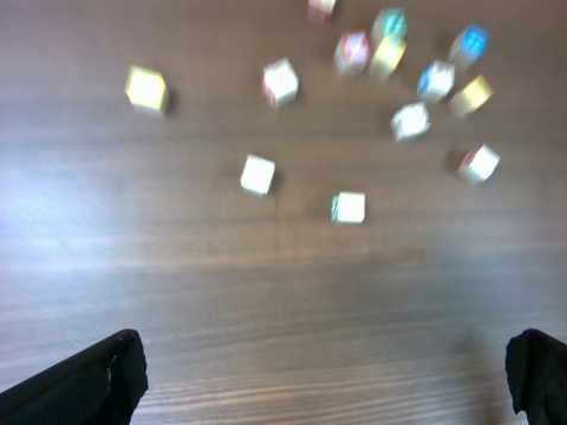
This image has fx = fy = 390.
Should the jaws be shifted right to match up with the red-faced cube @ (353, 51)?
Yes
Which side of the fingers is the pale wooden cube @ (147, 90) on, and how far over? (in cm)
19.1 to the left
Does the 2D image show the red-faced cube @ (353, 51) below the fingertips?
No
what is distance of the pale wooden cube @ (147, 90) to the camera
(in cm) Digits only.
39.2
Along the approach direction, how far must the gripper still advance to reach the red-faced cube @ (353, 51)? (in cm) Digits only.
42.3
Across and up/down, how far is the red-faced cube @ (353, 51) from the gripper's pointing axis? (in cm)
2.5 to the right; 4.5 up
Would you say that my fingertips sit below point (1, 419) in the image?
No
